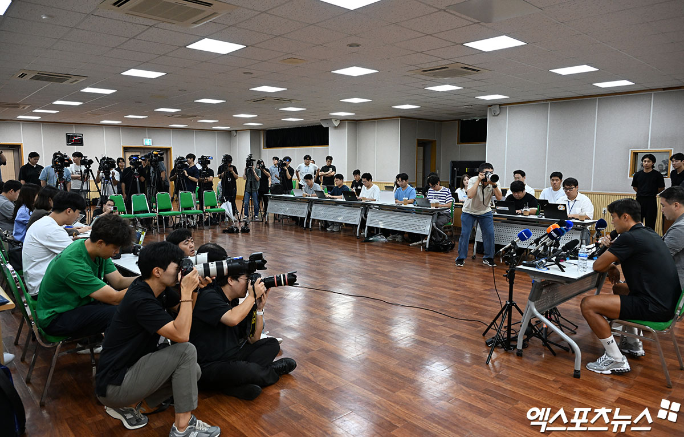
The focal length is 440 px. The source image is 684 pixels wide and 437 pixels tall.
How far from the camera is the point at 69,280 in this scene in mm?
2592

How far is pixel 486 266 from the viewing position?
6.32 m

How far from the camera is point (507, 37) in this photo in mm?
5203

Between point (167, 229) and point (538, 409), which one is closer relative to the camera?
point (538, 409)

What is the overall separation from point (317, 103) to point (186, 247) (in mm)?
8300

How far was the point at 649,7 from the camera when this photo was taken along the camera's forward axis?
4.11m

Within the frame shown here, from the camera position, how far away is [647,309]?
295cm

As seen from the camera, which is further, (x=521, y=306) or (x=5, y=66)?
(x=5, y=66)

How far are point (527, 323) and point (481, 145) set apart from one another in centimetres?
1165

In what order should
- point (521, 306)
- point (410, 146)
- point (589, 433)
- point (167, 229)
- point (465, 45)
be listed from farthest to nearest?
point (410, 146) → point (167, 229) → point (465, 45) → point (521, 306) → point (589, 433)

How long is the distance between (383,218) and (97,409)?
6.32 metres

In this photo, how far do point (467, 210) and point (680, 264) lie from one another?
320cm

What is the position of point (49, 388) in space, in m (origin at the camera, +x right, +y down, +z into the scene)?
(-1.89, 1.10, 2.86)

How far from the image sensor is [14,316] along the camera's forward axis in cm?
421

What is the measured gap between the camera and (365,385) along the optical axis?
2.92 metres

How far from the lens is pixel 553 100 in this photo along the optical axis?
1005cm

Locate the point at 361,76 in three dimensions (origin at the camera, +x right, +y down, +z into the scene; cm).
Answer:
(33, -240, 750)

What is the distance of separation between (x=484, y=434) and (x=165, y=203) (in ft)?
28.4

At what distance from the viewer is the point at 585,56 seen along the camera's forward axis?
6.00 m

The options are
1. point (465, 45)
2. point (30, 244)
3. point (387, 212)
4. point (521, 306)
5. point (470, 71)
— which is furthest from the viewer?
point (387, 212)

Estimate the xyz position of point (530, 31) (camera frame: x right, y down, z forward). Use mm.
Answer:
(2106, -2080, 4934)

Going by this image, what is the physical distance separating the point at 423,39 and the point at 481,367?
379 centimetres

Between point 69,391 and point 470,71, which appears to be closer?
point 69,391
